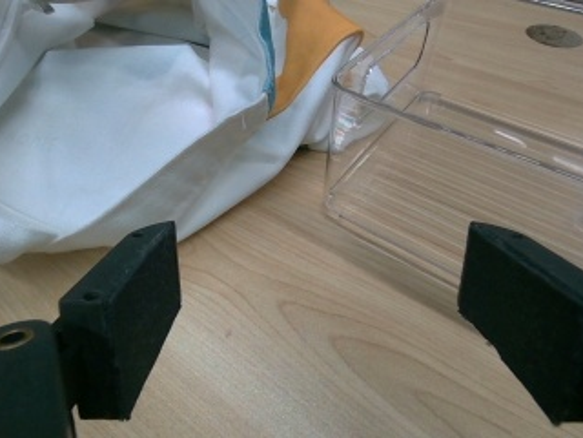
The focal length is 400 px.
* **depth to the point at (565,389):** 6.9 centimetres
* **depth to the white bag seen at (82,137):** 23.2 centimetres
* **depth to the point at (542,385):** 7.5 centimetres
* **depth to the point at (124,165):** 22.5 centimetres
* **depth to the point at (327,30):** 23.8 centimetres
